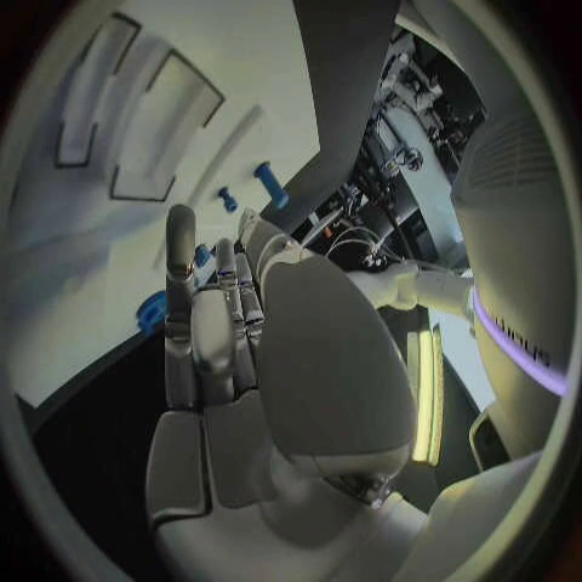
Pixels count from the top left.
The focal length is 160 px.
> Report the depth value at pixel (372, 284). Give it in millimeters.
approx. 419 millimeters
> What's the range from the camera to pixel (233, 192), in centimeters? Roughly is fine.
approx. 17 centimeters
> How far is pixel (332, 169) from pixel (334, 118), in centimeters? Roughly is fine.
approx. 21 centimeters
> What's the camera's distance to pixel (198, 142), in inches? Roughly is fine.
approx. 3 inches
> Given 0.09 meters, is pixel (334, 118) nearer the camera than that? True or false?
false
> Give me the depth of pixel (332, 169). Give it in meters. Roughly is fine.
approx. 0.37 meters
